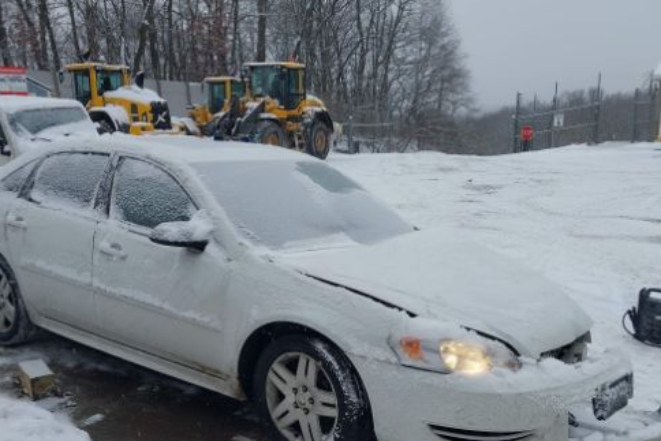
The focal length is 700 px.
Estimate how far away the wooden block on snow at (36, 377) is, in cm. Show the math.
Edges: (36, 358), (36, 400)
True size ≈ 25.1 cm
Apparent size = 400 − 358 = 42 px
Distance = focal length × true size / apparent size = 700 × 25.1 / 42 = 418.3 cm
